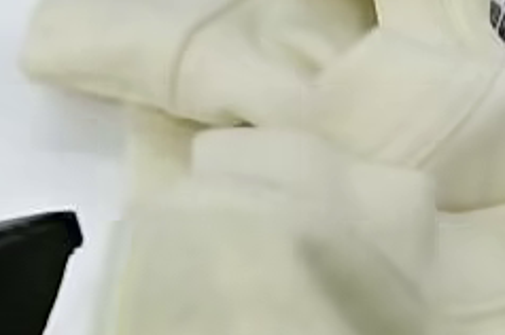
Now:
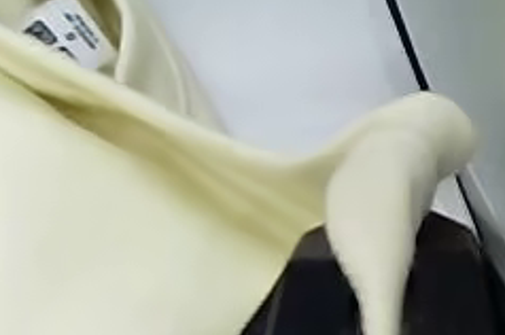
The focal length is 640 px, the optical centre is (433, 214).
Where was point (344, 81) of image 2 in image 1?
out of view
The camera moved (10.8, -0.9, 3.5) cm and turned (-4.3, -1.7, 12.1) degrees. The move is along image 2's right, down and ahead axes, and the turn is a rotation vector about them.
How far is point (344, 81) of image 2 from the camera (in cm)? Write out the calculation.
Match in image 1: out of view, so can't triangulate
Estimated depth ≈ 17.1 cm
